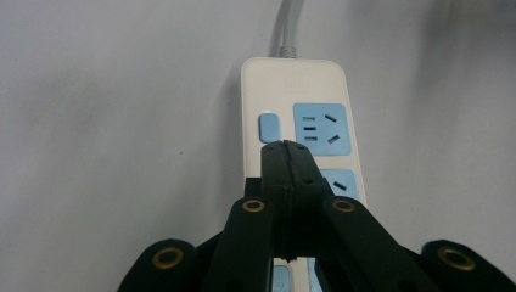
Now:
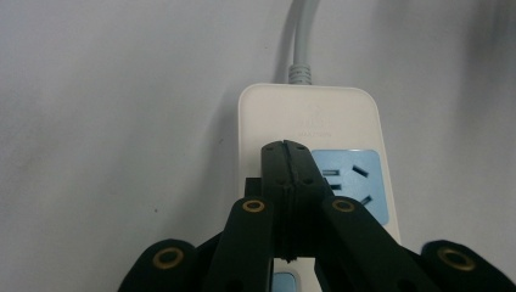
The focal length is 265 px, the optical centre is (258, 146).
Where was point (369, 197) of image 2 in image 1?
[337, 136]
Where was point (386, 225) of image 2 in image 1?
[349, 157]
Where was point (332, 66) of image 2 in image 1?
[314, 48]
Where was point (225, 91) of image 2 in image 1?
[231, 67]
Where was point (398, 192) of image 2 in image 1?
[365, 143]
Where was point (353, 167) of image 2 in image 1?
[325, 115]
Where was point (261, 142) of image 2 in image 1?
[258, 98]
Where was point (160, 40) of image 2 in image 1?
[180, 30]
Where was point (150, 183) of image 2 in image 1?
[177, 133]
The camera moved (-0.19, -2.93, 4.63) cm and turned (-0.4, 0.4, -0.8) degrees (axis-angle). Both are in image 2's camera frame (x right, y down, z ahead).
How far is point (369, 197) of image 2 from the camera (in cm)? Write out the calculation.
Match in image 1: (337, 136)
Lens distortion: small
Corrected for the turn = (337, 136) rotated by (0.4, -0.4, 0.8) degrees = (335, 135)
Shift in y = 135 - 197 = -62 px
Pixels from centre = 135 - 146 = -11 px
Depth = (focal length × move down - pixels from centre × move ahead) / shift = (265 × (-2.93) - (-11) × 4.63) / (-62) = (-776.45 - (-50.93)) / (-62) = -725.52 / (-62) = 11.7 cm
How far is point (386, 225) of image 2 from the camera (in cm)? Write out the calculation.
Match in image 1: (349, 157)
Lens distortion: small
Corrected for the turn = (349, 157) rotated by (0.4, -0.4, 0.8) degrees = (347, 156)
Shift in y = 156 - 225 = -69 px
Pixels from centre = 156 - 146 = 10 px
Depth = (focal length × move down - pixels from centre × move ahead) / shift = (265 × (-2.93) - 10 × 4.63) / (-69) = (-776.45 - 46.3) / (-69) = -822.75 / (-69) = 11.9 cm
